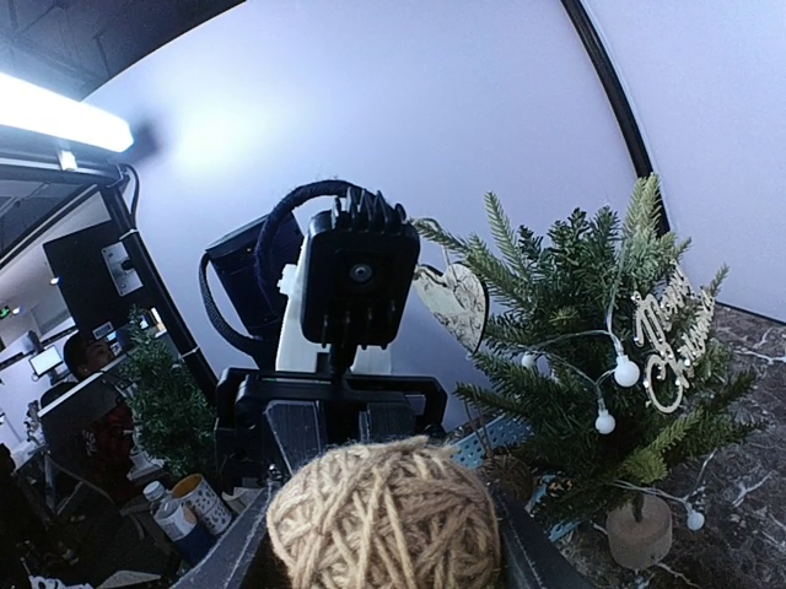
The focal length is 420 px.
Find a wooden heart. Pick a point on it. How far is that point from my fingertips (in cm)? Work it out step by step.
Where the fingertips would meet: at (383, 508), depth ≈ 9.4 cm
Wooden heart: at (455, 293), depth ≈ 30.1 cm
Ahead = object depth − fingertip depth = 30.1 − 9.4 = 20.7 cm
Right of the fingertips ≈ 5.2 cm
Down from the fingertips ≈ -5.3 cm
Distance = √(ahead² + right² + down²) = √(20.7² + 5.2² + (-5.3)²) = 22.0 cm
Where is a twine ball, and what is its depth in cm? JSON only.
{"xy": [391, 515], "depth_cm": 6.5}
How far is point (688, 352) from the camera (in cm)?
22.2
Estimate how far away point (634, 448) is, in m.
0.30
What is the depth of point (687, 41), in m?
0.50
